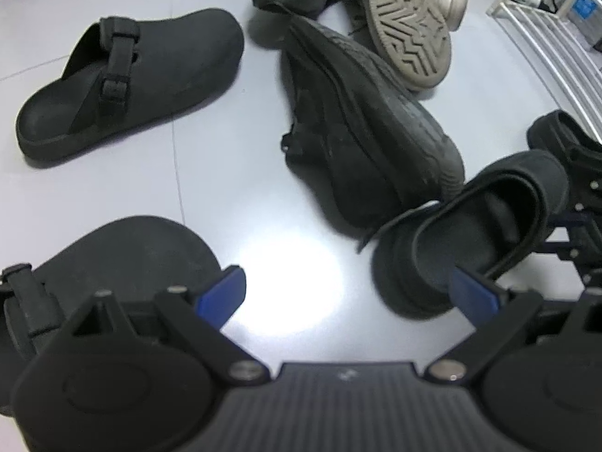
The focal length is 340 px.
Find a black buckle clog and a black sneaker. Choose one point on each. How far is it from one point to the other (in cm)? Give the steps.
Black buckle clog: at (119, 260), depth: about 20.4 cm
Black sneaker: at (369, 130), depth: about 27.6 cm
Offset across the image: about 20.7 cm
Depth offset = 27.6 - 20.4 = 7.2 cm
Total distance = sqrt(offset across the image^2 + depth offset^2) = sqrt(20.7^2 + 7.2^2) = 21.9 cm
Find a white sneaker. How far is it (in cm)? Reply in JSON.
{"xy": [401, 5], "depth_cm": 40.8}
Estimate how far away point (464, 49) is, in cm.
54.5
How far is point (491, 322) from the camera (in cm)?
7.8
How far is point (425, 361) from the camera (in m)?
0.293
